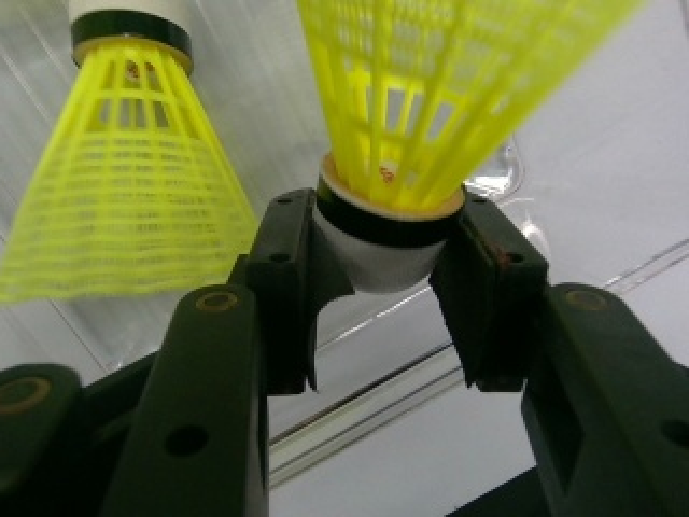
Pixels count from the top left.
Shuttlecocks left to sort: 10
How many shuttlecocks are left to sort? There are 10 shuttlecocks left to sort.
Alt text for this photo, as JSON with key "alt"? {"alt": "A dark gripper holding a shuttlecock by its base, with another shuttlecock beside it"}
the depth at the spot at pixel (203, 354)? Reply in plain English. The spot at pixel (203, 354) appears at a camera distance of 6.5 cm.
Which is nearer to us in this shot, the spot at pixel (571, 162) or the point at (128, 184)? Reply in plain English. Of the spot at pixel (571, 162) and the point at (128, 184), the camera is closer to the point at (128, 184).
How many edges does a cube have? A cube has 12 edges.
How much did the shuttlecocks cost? Can't tell from the photo.
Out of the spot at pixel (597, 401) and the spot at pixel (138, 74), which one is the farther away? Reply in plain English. Of the two, the spot at pixel (597, 401) and the spot at pixel (138, 74), the farther is the spot at pixel (138, 74).
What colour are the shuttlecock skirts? They are bright yellow.
